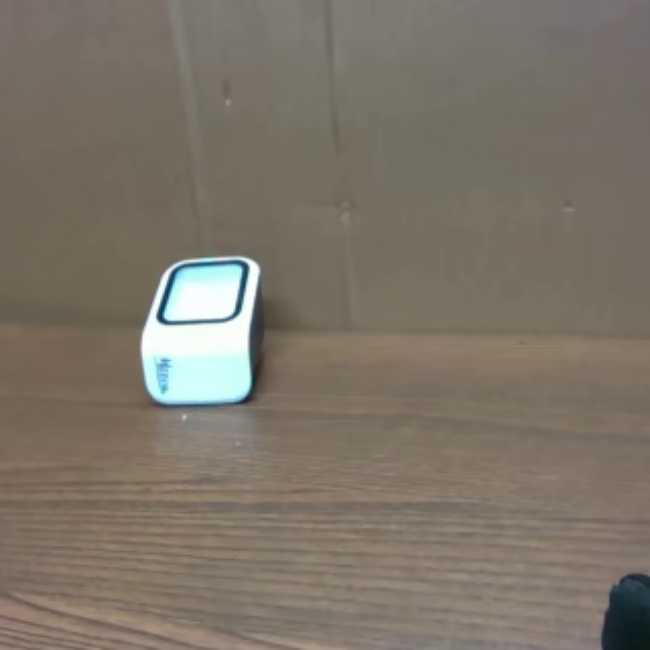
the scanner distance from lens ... 21 inches
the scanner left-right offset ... left by 3 inches
